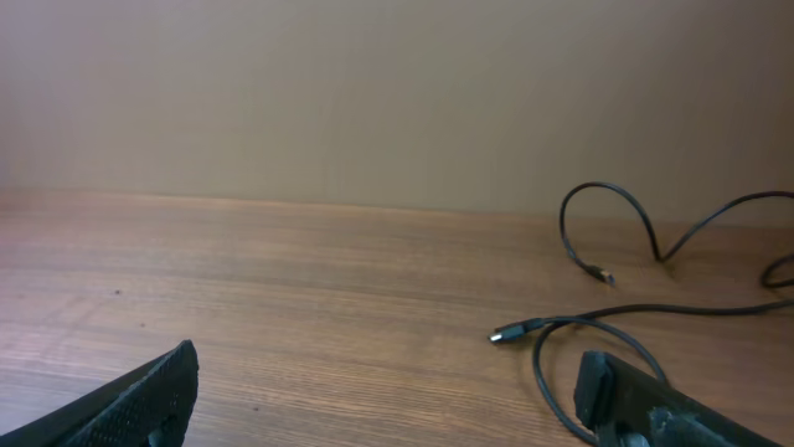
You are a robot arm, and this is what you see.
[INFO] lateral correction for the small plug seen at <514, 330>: Right
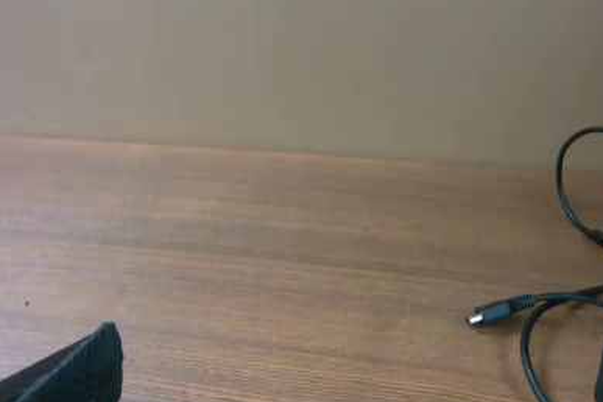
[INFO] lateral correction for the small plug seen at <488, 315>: Right
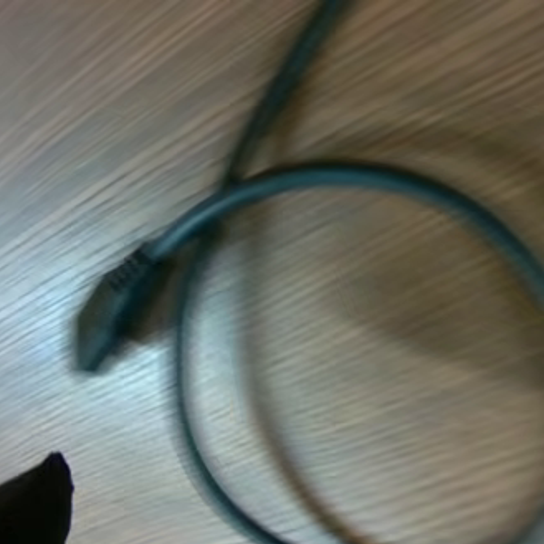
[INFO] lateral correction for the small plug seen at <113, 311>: Left
